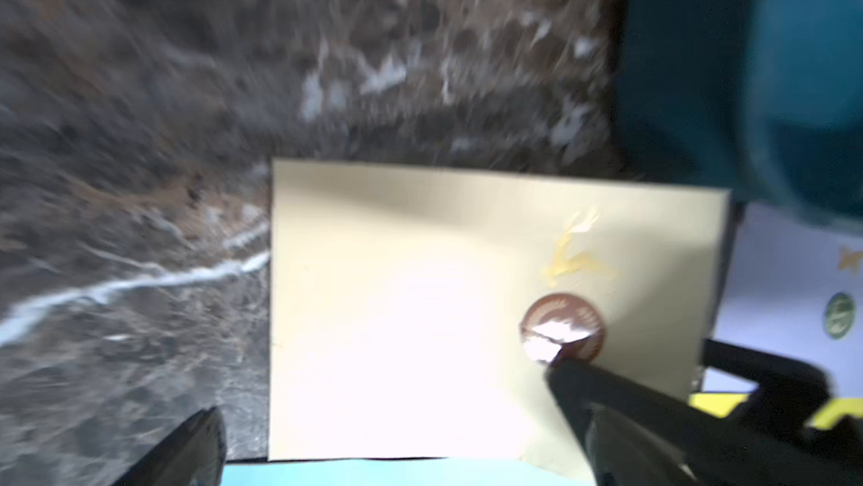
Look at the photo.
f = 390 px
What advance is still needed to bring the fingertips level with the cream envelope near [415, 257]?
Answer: Estimated 6.6 centimeters.
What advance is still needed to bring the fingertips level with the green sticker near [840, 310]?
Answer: Estimated 13.7 centimeters.
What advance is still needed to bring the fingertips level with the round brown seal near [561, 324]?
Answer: Estimated 4.9 centimeters.
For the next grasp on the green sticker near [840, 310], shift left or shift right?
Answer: Hmm, right.
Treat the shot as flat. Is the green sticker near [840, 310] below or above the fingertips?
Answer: The green sticker near [840, 310] appears above the fingertips in the shot.
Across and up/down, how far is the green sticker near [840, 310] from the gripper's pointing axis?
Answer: It's 29.5 centimeters right and 8.4 centimeters down in the gripper's frame.
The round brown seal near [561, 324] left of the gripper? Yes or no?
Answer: no
